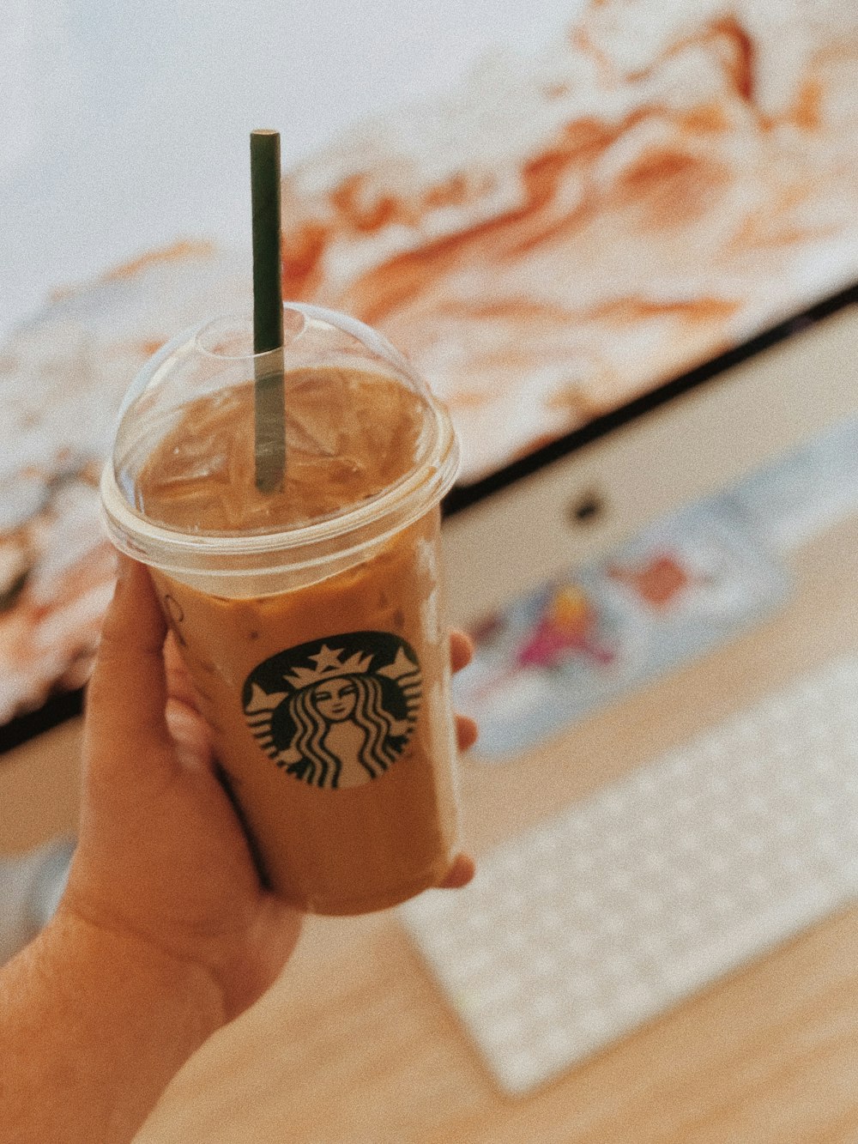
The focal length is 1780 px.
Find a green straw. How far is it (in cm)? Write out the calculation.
Position in the image: (268, 312)
Endpoints: (264, 130), (271, 491)
Apparent size = √((271 − 264)² + (491 − 130)²) = 361 px
Physical size ≈ 9.4 cm
Distance from the camera = focal length × physical size / apparent size = 1780 × 9.4 / 361 = 46.3 cm
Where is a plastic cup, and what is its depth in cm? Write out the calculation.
Position in the image: (304, 596)
Endpoints: (244, 322), (372, 907)
Apparent size = √((372 − 244)² + (907 − 322)²) = 599 px
Physical size ≈ 16.8 cm
Distance from the camera = focal length × physical size / apparent size = 1780 × 16.8 / 599 = 49.9 cm
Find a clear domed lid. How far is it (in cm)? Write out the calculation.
Position in the image: (325, 440)
Endpoints: (105, 475), (442, 409)
Apparent size = √((442 − 105)² + (475 − 409)²) = 343 px
Physical size ≈ 9.4 cm
Distance from the camera = focal length × physical size / apparent size = 1780 × 9.4 / 343 = 48.8 cm
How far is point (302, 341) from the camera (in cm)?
50.1
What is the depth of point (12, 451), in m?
0.605
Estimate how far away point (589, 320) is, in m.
0.697
